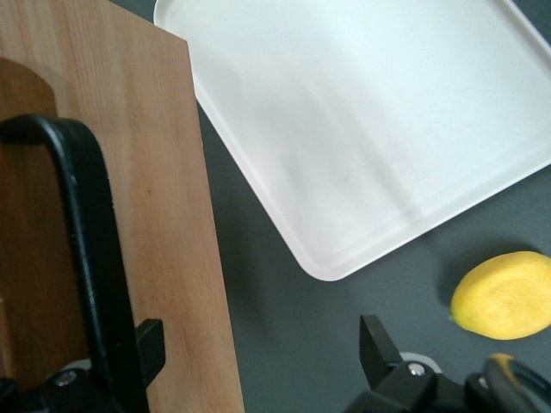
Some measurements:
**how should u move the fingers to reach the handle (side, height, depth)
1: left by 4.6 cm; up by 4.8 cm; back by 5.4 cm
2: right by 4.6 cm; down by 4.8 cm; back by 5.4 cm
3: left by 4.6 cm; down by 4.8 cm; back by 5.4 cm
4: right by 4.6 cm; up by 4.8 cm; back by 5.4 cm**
1

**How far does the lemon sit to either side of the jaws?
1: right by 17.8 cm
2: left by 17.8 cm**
1

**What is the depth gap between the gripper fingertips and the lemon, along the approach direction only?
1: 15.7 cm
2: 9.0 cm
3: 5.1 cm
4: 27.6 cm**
2

